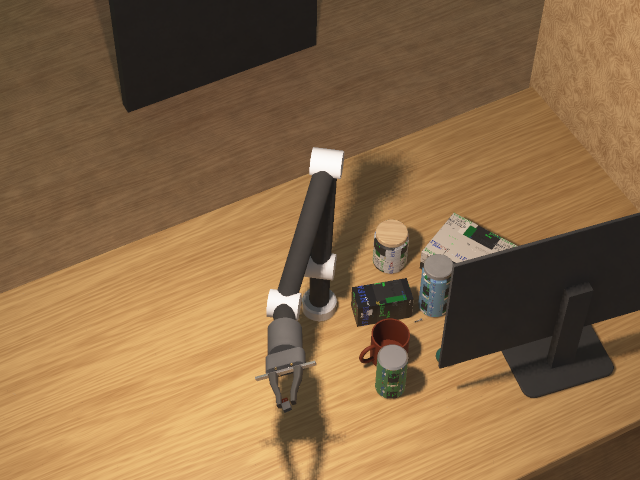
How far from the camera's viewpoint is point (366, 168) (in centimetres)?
353.7

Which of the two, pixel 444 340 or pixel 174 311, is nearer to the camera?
pixel 444 340

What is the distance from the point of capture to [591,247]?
2.886 meters

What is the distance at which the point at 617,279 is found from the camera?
118.88 inches

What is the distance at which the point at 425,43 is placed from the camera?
15.671ft

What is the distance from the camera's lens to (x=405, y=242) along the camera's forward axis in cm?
327.2

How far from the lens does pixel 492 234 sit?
3.329 meters

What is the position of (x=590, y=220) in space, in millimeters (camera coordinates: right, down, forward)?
(652, -47, 3444)

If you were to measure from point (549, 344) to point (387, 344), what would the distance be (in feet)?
1.192

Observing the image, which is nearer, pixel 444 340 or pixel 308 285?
pixel 444 340

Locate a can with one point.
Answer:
(391,371)

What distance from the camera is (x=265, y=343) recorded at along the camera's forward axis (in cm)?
321.0

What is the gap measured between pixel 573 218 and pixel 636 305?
14.89 inches

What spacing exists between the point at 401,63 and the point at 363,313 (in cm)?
169.6

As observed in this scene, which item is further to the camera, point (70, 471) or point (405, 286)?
point (405, 286)

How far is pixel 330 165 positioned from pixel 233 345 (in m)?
0.511

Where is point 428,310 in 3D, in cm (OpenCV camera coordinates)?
(24.6, 16.0, 323.9)

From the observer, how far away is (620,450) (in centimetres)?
382.2

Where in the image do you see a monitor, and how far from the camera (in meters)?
(545, 305), 3.000 meters
